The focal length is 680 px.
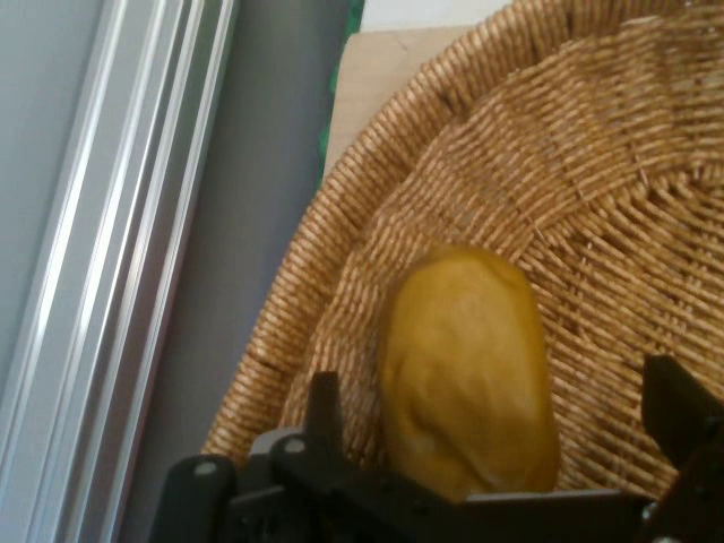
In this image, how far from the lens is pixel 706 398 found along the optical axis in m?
0.14

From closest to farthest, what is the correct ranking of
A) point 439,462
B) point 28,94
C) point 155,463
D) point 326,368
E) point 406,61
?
point 439,462 → point 326,368 → point 406,61 → point 28,94 → point 155,463

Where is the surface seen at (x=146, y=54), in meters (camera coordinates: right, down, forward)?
(-0.132, -0.132, 0.420)

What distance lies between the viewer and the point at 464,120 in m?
0.22

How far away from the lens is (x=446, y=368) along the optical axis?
0.634 feet

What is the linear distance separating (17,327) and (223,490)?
0.36 metres

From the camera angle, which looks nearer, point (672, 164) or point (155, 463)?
point (672, 164)

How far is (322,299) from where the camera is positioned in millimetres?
217

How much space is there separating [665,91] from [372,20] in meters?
0.14

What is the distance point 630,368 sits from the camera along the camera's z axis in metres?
0.23

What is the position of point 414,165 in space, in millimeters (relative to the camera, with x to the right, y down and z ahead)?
(17, -34, 219)

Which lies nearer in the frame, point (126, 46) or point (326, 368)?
point (326, 368)

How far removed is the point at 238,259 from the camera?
505 millimetres

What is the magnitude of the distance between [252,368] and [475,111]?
0.11 m

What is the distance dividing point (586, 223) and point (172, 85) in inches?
11.23

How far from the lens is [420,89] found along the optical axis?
202 millimetres

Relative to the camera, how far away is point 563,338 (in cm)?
23.7

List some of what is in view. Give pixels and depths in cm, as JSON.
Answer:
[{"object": "yellow oval fruit", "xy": [471, 373], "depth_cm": 19.2}, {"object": "wall", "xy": [263, 125], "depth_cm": 50.4}]
